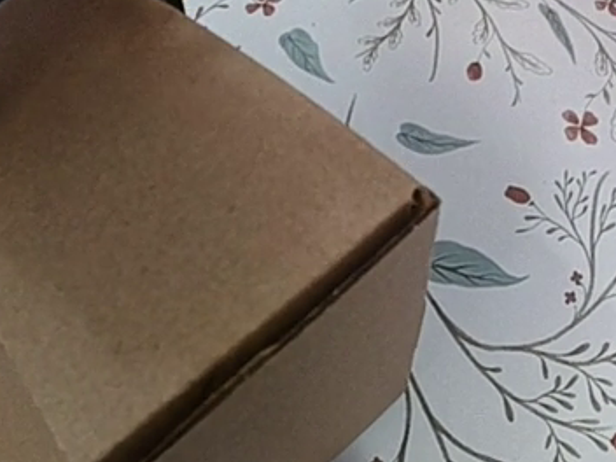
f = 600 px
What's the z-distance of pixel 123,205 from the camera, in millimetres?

84 millimetres.

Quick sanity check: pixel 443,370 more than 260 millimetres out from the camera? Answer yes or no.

No.

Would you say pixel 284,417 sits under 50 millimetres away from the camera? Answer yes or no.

No.

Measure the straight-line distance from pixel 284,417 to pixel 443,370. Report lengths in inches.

3 inches.

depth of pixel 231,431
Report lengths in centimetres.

8 centimetres.

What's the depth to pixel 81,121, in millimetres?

93 millimetres.

